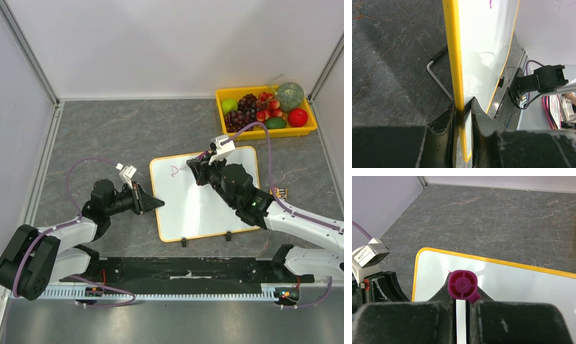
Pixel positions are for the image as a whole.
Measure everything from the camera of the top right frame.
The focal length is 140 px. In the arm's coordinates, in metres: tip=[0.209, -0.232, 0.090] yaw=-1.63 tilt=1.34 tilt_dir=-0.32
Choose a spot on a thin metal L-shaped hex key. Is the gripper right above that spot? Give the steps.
Thin metal L-shaped hex key: pixel (438, 80)
Where the gripper would land: (421, 111)
Offset right in the image ≈ 0.025 m
Offset up in the image ≈ 0.058 m
Image right, in the arm's axes = (cos(yaw), sin(yaw)) = (cos(-1.63), sin(-1.63)) = (-0.059, -0.998)
Image up, in the arm's axes = (-sin(yaw), cos(yaw)) = (0.998, -0.059)
Move = offset right · image right + offset up · image up = 0.025 · (-0.059, -0.998) + 0.058 · (0.998, -0.059) = (0.056, -0.028) m
Target = tip + move = (0.209, -0.232) + (0.056, -0.028) = (0.265, -0.260) m
Length of the move = √(0.056² + (-0.028)²) = 0.063 m
Lined up (within 0.02 m)? 0.063 ≥ 0.02, so no
